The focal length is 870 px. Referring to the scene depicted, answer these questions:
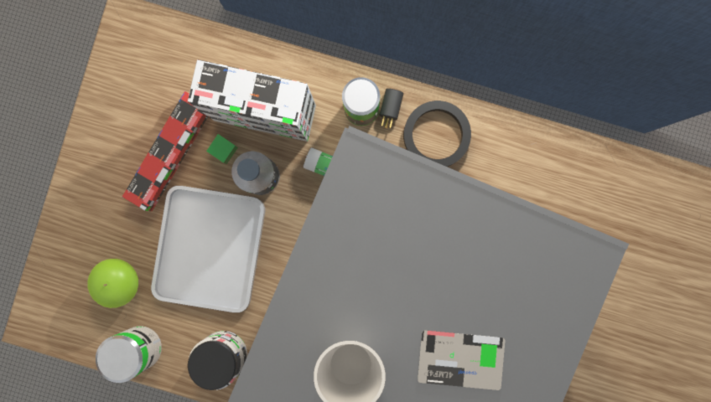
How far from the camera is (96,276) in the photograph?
1268 millimetres

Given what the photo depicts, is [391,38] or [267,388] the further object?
[391,38]

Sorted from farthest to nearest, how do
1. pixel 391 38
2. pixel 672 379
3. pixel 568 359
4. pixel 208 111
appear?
pixel 391 38
pixel 672 379
pixel 208 111
pixel 568 359

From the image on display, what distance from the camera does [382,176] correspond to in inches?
35.49

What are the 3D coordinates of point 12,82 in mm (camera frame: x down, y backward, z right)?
(-298, -2180, -863)

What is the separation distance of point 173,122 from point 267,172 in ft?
0.607

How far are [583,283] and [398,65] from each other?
1.349 m

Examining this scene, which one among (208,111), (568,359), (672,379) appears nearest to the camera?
(568,359)

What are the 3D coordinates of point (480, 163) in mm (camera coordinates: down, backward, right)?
(-57, -1330, 191)

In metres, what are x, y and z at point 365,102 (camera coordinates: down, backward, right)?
(-0.136, -1.201, 0.013)

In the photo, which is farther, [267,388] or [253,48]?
[253,48]

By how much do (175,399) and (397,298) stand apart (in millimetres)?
1401

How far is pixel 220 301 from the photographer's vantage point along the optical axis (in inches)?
52.19

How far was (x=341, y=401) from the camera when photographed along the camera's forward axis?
83.5 centimetres

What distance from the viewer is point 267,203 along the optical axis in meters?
1.333

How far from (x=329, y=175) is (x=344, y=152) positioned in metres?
0.029

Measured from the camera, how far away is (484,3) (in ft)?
4.845

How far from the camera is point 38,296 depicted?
4.371ft

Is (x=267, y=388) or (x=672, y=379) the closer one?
(x=267, y=388)

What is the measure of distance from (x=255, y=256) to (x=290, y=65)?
299mm

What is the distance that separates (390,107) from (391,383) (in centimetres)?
52.4

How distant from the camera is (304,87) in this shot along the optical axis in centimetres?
113.2

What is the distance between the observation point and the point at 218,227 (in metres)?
1.329
